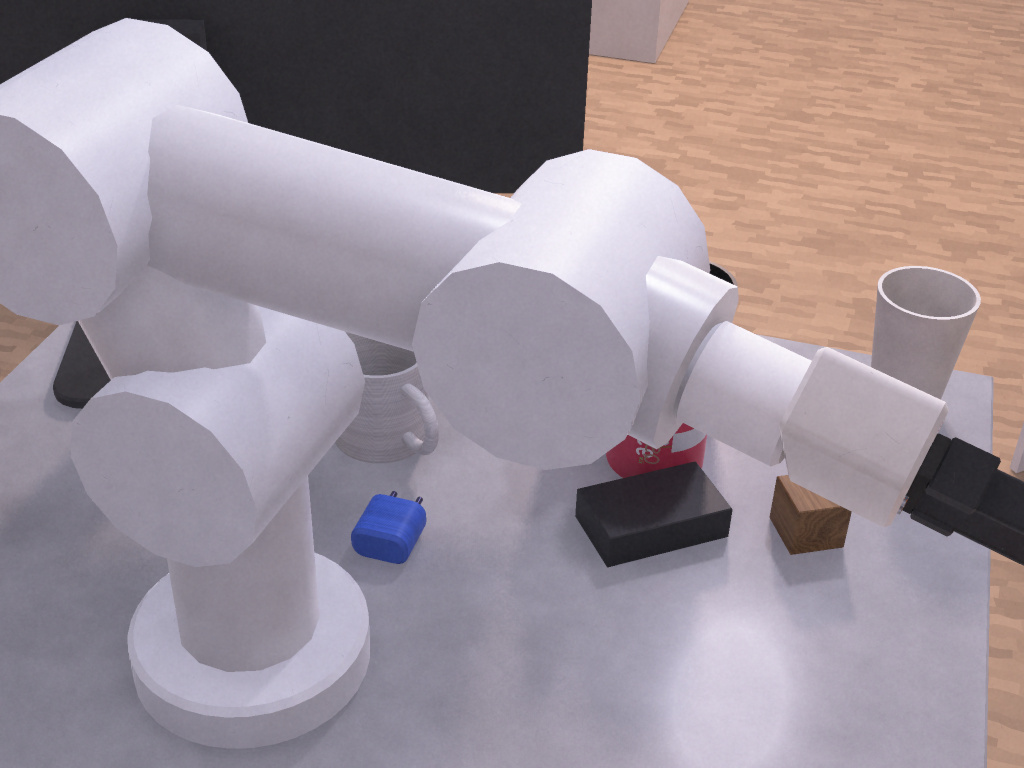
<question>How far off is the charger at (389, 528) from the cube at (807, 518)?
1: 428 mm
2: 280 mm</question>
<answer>2</answer>
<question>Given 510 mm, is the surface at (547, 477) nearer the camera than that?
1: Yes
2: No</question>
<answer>2</answer>
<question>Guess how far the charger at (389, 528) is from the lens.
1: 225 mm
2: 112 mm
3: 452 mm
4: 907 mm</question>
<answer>4</answer>
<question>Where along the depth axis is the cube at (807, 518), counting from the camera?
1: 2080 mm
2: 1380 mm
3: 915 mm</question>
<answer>3</answer>
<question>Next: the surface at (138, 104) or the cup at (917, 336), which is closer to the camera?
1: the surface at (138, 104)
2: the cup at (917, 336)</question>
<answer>1</answer>
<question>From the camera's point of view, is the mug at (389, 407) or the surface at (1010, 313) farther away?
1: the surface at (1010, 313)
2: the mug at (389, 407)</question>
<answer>1</answer>
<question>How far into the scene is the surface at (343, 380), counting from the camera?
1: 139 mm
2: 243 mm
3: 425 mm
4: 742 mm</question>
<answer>4</answer>
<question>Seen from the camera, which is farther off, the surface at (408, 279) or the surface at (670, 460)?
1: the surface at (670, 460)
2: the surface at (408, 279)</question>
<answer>1</answer>
